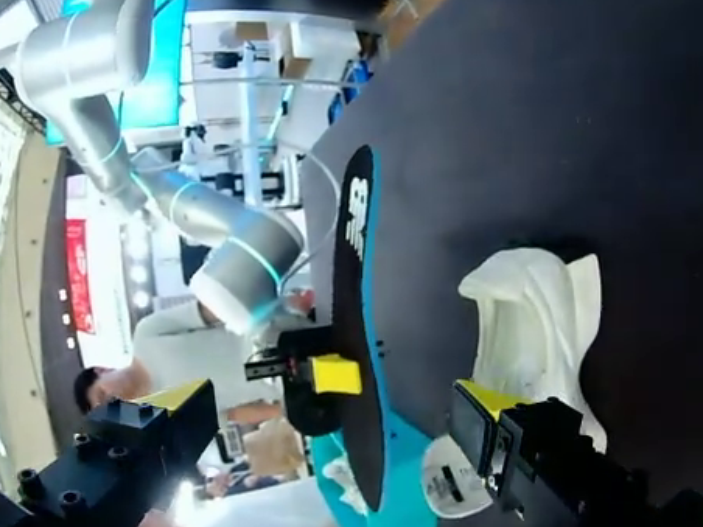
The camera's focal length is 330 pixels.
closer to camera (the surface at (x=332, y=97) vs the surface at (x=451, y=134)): The surface at (x=451, y=134).
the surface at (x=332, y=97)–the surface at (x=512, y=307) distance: 264.6 cm.
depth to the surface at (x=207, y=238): 48.7 cm.
